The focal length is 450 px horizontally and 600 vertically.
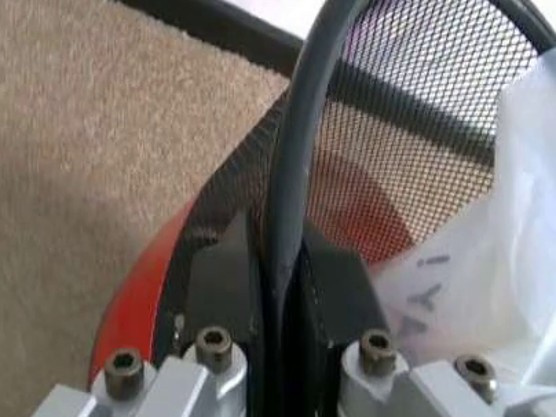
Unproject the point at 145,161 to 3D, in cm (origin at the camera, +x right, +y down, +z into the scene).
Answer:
(-13.2, -3.4, 43.4)

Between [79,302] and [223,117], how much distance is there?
0.695 ft

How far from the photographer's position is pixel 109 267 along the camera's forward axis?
39.5 cm

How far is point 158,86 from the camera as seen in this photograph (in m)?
0.454

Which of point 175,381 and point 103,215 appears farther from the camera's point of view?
point 103,215

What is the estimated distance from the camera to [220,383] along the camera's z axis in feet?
0.280

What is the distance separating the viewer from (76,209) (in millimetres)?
390

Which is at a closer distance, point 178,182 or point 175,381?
point 175,381

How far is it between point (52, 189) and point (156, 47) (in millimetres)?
154

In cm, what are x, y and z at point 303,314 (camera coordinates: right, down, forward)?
(0.6, 1.9, 10.6)

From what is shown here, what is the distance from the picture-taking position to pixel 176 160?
0.453m

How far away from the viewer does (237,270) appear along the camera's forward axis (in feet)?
0.361

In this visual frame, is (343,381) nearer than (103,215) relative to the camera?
Yes

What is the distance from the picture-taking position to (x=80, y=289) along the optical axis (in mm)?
378

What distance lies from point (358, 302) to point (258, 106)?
428mm

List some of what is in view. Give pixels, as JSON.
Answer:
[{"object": "dark rim wire", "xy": [292, 182]}]

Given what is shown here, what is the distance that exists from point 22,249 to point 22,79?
0.381ft

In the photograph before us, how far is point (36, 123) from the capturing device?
383mm
